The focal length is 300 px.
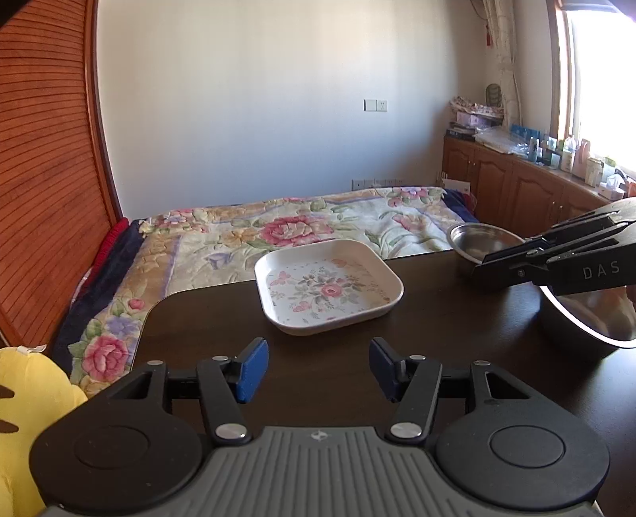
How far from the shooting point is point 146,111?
4.825 ft

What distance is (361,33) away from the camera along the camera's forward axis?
147.3 cm

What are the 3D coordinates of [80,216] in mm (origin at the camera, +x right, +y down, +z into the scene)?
(-764, -189, 696)

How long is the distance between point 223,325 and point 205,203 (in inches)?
73.23

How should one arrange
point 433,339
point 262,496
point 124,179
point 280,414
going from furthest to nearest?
1. point 124,179
2. point 433,339
3. point 280,414
4. point 262,496

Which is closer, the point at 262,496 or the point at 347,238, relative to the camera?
the point at 262,496

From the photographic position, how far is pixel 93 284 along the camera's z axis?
2.200 ft

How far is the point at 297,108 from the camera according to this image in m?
1.71

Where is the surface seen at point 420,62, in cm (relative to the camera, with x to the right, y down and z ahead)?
(72.2, -153.9, 163.3)

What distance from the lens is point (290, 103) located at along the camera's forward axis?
1.68 meters

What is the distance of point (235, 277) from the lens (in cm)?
82.1

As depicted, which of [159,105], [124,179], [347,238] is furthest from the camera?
[124,179]

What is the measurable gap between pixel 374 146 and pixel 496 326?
1.95m

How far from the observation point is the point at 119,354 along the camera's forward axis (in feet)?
1.68

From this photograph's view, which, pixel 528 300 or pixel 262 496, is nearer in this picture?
pixel 262 496

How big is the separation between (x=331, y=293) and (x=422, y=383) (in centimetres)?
24.2

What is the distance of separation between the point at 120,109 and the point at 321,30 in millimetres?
1427

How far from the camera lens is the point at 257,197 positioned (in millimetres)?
1986

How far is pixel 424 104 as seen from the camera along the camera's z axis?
1817 mm

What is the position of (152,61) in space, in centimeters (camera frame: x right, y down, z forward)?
(-108.1, -138.0, 129.3)

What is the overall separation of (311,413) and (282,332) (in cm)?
9.4

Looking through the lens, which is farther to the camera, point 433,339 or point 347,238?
point 347,238

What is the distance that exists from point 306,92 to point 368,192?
0.93 m
